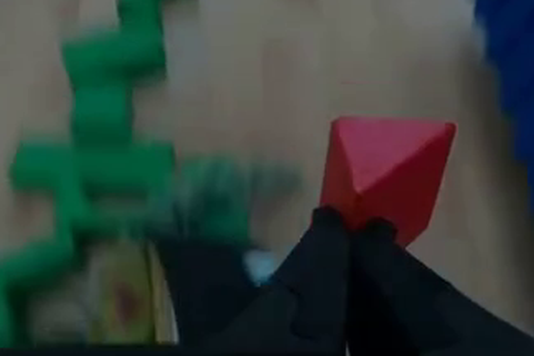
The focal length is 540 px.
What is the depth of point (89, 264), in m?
0.29
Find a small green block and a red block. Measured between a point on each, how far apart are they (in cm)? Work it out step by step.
Small green block: pixel (109, 55), depth ≈ 32.6 cm
Red block: pixel (388, 152), depth ≈ 10.6 cm
Offset in the image plane ≈ 14.2 cm
Depth offset = 32.6 - 10.6 = 22.0 cm
Distance = √(offset in the image plane² + depth offset²) = √(14.2² + 22.0²) = 26.2 cm
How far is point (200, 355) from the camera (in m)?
0.04
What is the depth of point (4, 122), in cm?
32.9
